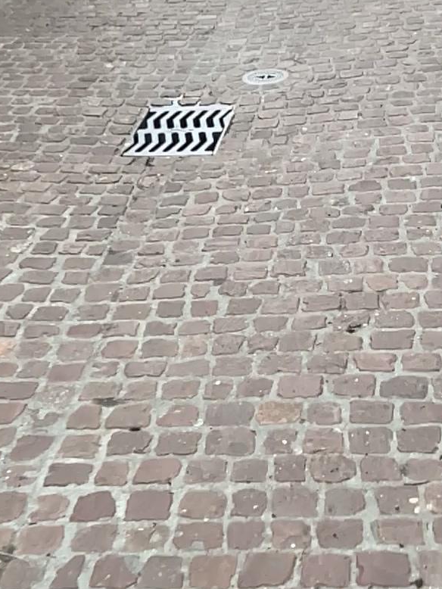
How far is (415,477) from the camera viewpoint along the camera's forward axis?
2.54 meters

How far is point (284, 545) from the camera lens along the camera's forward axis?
7.82 feet

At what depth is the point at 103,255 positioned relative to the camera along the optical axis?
367 centimetres

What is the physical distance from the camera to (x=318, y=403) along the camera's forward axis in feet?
9.28

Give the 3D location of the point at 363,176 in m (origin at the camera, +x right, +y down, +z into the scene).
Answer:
(0.48, -0.40, 4.05)

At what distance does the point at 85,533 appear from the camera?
2480 millimetres

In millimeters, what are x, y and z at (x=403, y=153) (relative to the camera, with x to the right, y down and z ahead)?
(641, -495, 4198)

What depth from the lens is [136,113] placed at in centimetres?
486

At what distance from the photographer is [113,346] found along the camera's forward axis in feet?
10.4

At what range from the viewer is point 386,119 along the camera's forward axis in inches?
178

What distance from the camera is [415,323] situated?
3.12 m
